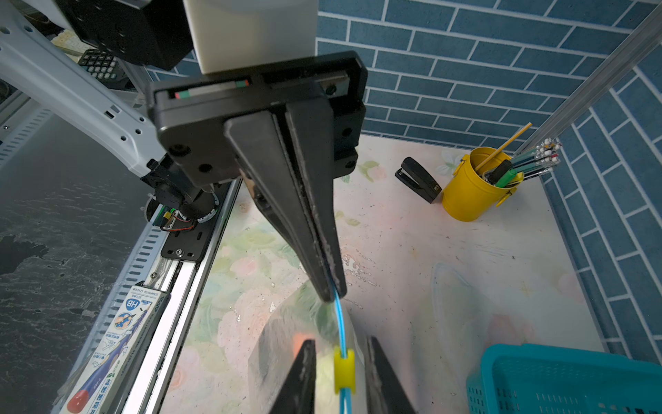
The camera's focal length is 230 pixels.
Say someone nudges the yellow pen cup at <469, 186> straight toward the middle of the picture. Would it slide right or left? left
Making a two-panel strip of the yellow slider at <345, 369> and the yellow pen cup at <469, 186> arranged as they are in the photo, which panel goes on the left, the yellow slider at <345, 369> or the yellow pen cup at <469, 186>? the yellow slider
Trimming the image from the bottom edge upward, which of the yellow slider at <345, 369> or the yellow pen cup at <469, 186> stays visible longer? the yellow pen cup
